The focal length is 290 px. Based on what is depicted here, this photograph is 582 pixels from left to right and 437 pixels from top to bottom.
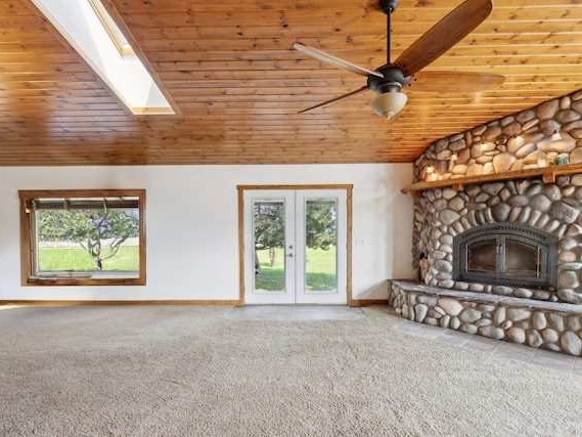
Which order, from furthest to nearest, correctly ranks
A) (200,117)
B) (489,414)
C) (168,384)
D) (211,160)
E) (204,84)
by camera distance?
1. (211,160)
2. (200,117)
3. (204,84)
4. (168,384)
5. (489,414)

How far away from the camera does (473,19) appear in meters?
1.38

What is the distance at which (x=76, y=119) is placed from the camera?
349 centimetres

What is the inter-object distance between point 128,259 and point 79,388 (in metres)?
3.07

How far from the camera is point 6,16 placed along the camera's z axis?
221 centimetres

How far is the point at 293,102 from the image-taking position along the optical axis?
3217 mm

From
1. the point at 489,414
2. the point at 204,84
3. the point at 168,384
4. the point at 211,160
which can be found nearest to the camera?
the point at 489,414

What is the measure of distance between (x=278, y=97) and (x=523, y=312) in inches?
142

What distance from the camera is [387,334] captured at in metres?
3.55

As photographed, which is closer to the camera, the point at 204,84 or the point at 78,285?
the point at 204,84

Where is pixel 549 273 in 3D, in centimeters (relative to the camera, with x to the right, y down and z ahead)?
(301, 64, 335)

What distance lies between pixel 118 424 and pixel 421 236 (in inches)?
171

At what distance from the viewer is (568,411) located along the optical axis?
2094 millimetres

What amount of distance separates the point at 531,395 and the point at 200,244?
175 inches

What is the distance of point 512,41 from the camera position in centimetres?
240

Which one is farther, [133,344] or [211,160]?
[211,160]

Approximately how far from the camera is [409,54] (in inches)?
65.4

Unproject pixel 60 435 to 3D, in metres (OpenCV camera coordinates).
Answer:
(-1.52, 1.43, 1.87)

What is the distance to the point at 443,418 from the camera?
6.67 feet

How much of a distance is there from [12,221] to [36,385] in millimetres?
3824

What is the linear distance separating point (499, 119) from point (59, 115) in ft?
17.7

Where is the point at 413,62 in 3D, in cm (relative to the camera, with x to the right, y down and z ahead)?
(73, -93, 171)

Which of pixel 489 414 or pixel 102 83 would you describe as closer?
pixel 489 414
